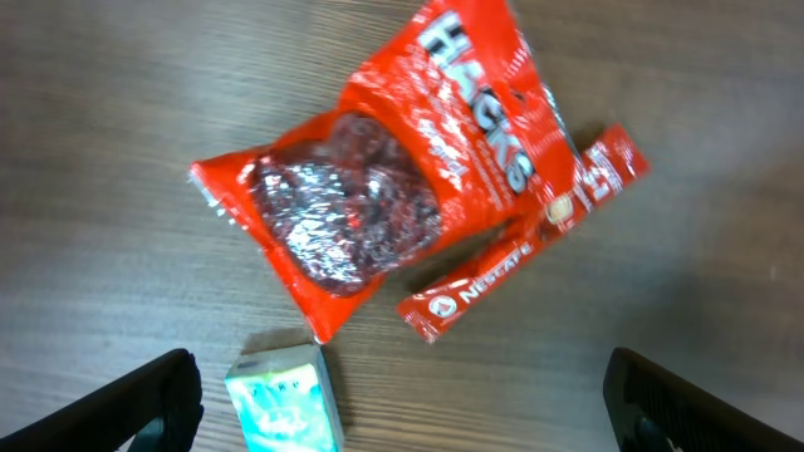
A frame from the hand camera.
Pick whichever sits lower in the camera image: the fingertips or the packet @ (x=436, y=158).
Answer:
the fingertips
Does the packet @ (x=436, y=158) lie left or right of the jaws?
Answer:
right
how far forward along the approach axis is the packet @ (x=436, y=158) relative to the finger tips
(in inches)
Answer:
4.3 inches
